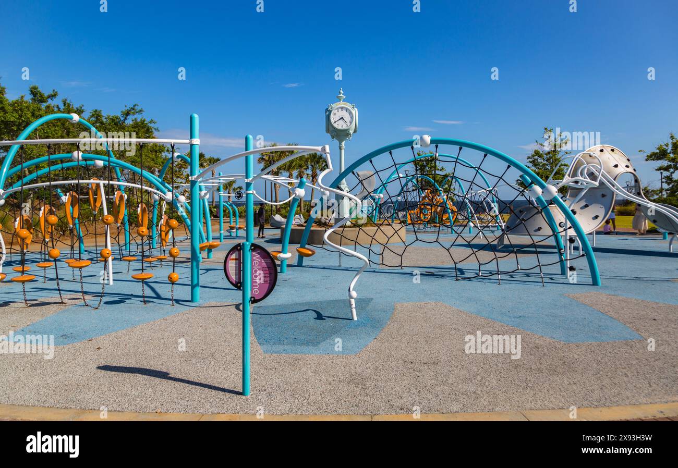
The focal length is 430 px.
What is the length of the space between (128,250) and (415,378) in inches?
549

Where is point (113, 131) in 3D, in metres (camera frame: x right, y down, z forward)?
(-15.44, -7.07, 29.62)

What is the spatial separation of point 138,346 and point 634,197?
1286cm

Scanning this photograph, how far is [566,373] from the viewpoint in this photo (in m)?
4.79

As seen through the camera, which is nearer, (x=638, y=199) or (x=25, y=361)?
(x=25, y=361)

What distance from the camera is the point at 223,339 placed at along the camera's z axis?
19.9 ft

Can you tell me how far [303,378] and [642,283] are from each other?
9.10 meters

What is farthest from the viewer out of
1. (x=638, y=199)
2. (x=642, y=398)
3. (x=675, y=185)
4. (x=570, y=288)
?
(x=675, y=185)

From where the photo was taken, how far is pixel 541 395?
4223mm

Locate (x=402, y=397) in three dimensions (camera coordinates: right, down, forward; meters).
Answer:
(0.62, 1.60, 4.20)

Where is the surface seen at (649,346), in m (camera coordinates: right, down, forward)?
(4.03, 1.47, 5.62)

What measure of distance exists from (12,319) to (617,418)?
8543mm

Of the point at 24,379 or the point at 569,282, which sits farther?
the point at 569,282

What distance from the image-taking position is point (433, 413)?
3.88m

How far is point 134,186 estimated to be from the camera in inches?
391

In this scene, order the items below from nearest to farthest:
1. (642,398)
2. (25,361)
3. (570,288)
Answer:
1. (642,398)
2. (25,361)
3. (570,288)

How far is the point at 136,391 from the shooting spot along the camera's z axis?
4.36m

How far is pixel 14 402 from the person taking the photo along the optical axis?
4137mm

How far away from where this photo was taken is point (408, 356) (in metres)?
5.41

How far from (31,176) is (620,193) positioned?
16.4 meters

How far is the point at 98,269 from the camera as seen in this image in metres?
12.3

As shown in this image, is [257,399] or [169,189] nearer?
[257,399]

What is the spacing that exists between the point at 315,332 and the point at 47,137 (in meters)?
26.1
